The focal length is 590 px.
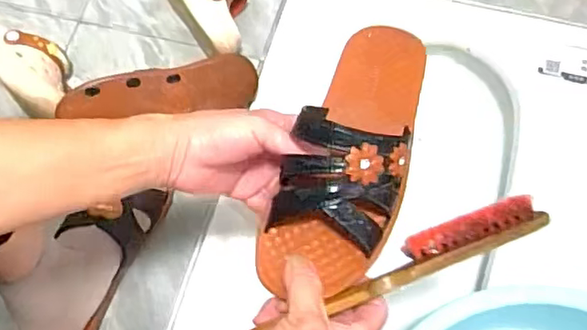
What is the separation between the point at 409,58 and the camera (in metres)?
0.469

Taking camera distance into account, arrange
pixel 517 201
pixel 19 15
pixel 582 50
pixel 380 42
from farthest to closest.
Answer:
1. pixel 19 15
2. pixel 582 50
3. pixel 380 42
4. pixel 517 201

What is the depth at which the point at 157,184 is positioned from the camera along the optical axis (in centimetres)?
41.5

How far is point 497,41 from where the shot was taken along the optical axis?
29.49 inches

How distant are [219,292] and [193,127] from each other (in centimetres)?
30.1

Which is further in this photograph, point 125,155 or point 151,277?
point 151,277

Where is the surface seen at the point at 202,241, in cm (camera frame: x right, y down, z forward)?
(-10.3, 8.7, 67.0)

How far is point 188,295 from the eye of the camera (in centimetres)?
65.2

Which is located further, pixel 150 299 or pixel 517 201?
pixel 150 299

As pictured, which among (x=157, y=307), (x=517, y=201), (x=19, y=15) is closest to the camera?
(x=517, y=201)

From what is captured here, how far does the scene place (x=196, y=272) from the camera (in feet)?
2.165

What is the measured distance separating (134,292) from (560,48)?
0.586 meters

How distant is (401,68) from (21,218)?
0.967ft

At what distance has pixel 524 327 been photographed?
1.858 ft

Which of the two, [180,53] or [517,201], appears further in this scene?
[180,53]

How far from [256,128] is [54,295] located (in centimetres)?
28.4

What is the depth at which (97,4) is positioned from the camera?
2.580 feet

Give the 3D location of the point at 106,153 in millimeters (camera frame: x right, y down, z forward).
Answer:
(-122, -8, 385)

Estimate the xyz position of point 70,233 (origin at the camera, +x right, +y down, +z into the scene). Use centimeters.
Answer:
(-23.0, 7.1, 61.0)

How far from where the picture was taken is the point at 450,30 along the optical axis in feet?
2.524

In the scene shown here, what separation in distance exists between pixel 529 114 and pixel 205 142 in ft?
1.545

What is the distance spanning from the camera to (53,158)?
369 millimetres

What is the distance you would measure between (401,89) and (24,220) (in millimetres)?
284
